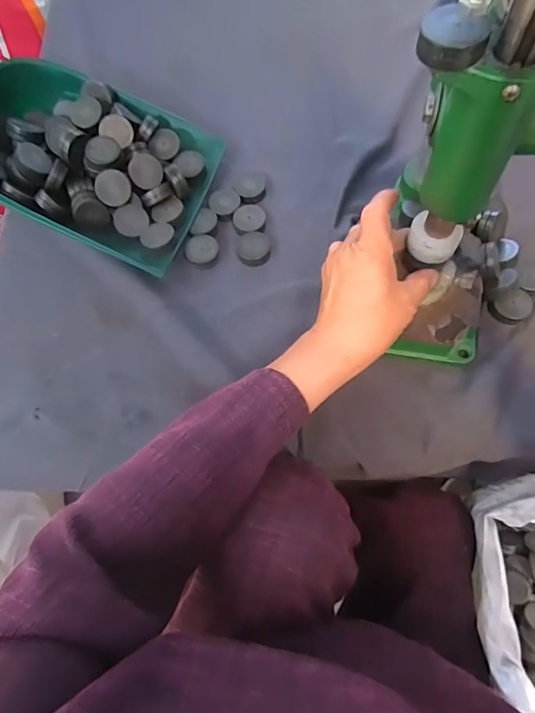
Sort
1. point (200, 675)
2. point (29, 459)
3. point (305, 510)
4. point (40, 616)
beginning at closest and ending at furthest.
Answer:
1. point (40, 616)
2. point (200, 675)
3. point (305, 510)
4. point (29, 459)

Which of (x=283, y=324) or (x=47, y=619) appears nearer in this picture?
(x=47, y=619)

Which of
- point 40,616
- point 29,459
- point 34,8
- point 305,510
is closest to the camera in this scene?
point 40,616

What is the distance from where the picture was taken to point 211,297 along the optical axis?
0.427 m

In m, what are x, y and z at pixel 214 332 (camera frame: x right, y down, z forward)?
(-0.048, -0.022, 0.414)

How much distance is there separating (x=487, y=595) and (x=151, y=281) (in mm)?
402

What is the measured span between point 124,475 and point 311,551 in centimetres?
13.3

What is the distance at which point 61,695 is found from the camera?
206 mm

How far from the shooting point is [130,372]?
0.412m

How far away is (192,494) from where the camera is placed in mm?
283

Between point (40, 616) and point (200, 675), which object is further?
point (200, 675)

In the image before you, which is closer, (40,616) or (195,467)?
(40,616)

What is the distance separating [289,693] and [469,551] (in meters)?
0.243

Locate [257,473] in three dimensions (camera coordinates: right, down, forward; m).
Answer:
(-0.007, 0.079, 0.305)

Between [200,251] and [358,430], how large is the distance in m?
0.226

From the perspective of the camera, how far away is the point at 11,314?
1.432 feet

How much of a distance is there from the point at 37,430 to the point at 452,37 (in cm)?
40.3

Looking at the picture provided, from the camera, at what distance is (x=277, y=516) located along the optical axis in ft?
1.004

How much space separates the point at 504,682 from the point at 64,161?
23.17 inches

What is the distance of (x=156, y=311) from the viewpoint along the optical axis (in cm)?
42.1

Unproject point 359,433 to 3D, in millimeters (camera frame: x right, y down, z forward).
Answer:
(78, 65, 381)

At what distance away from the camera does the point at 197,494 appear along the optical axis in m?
0.285

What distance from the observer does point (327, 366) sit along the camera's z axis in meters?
0.316
